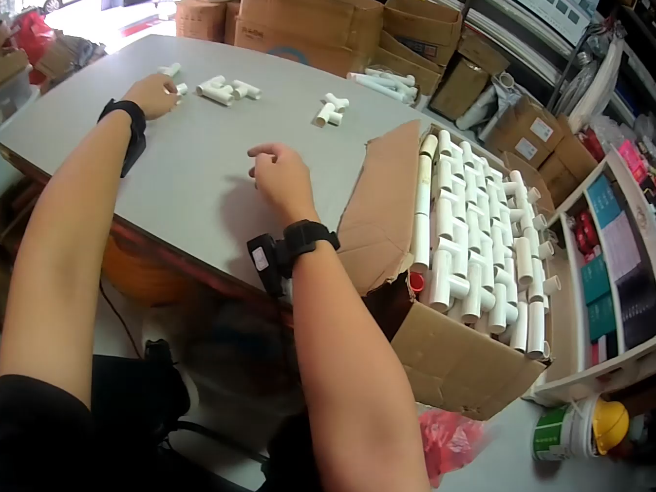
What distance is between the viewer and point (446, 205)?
1.304 feet

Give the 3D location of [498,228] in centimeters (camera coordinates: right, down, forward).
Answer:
(26.3, -2.6, 40.6)

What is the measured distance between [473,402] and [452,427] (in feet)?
2.25

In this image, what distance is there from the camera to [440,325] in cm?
29.2

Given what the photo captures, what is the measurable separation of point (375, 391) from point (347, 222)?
0.856 ft

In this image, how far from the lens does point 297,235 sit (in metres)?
0.29

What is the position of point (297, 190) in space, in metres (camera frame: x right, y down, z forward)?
(-0.034, -0.062, 0.329)

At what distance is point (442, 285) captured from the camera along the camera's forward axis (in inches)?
12.42

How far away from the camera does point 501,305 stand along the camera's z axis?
32.6 cm

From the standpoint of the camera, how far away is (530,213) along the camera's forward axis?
43.4 cm

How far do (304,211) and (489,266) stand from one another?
0.25 metres

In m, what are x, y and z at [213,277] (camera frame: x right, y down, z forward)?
(-0.144, 0.040, 0.359)

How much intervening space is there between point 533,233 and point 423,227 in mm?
230

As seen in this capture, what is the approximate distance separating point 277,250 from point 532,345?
33.7 cm

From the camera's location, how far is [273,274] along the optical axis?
31.4 cm

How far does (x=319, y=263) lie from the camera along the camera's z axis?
0.921 ft

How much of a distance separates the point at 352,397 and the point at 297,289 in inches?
4.61

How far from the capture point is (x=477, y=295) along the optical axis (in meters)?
0.32
